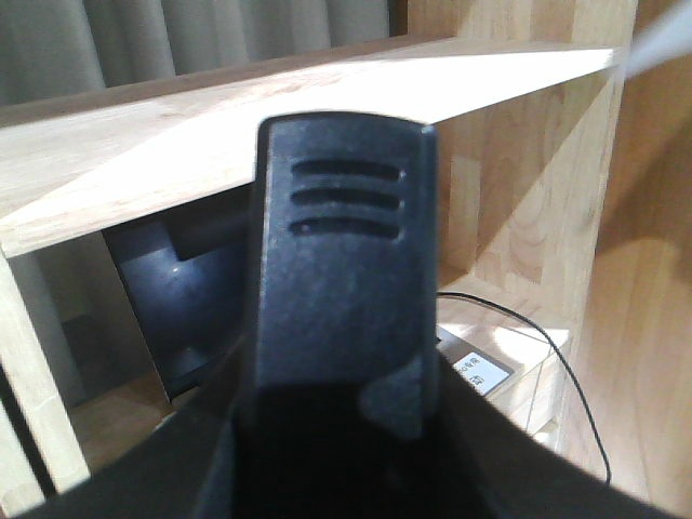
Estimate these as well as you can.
When point column 680, row 138 and point column 529, row 60 are compared by camera distance, the farther is point column 680, row 138.
Depth-wise, of point column 21, row 184 and point column 344, row 431, the nearer is point column 344, row 431.
The distance between the camera and point column 311, row 137 comes out to 9.0 centimeters.
